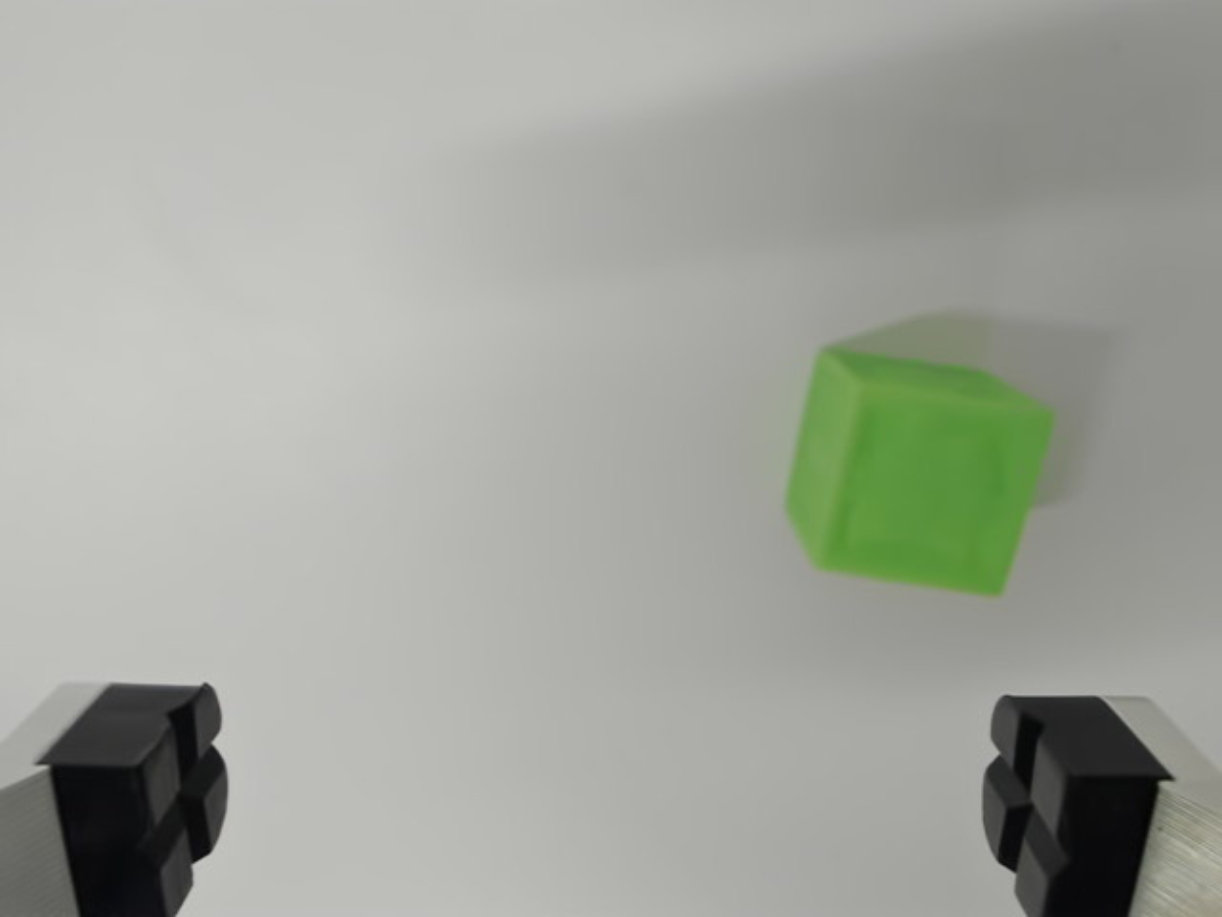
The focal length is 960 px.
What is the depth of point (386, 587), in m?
0.33
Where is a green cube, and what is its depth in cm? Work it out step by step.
Position in the image: (919, 459)
Opposite edges: (798, 448), (1034, 496)
Size in pixels = √((1034 − 798)² + (496 − 448)²) = 241 px
Physical size ≈ 7.0 cm
Distance = focal length × physical size ÷ size in pixels = 960 × 7.0 ÷ 241 = 27.9 cm
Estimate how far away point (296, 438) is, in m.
0.31
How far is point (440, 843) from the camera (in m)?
0.35
